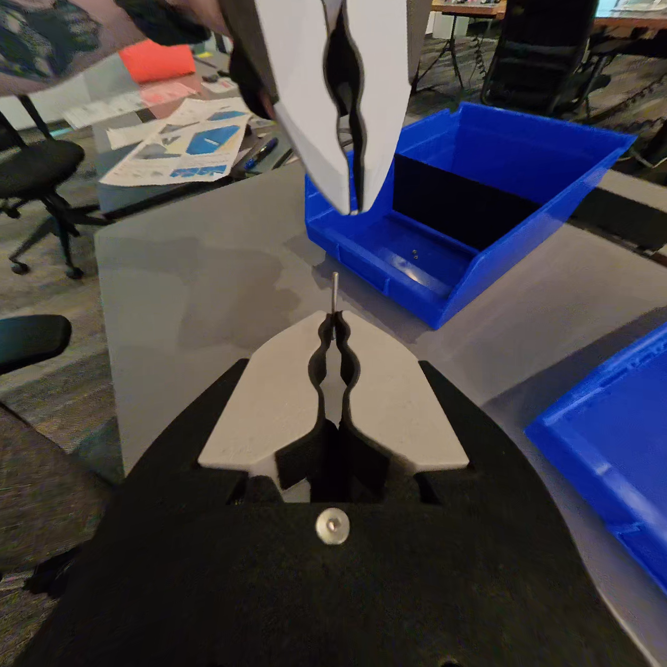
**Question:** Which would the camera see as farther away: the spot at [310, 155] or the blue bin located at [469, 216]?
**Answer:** the blue bin located at [469, 216]

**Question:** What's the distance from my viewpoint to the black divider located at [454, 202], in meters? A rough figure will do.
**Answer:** 0.33 m

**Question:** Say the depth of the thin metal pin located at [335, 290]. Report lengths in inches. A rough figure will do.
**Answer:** 6 in

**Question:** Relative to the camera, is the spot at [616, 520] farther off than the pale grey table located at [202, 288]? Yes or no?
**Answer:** no

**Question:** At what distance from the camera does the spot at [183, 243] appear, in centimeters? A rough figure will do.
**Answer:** 42 cm

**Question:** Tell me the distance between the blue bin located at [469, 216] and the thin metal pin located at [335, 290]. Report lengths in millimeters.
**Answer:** 260 mm

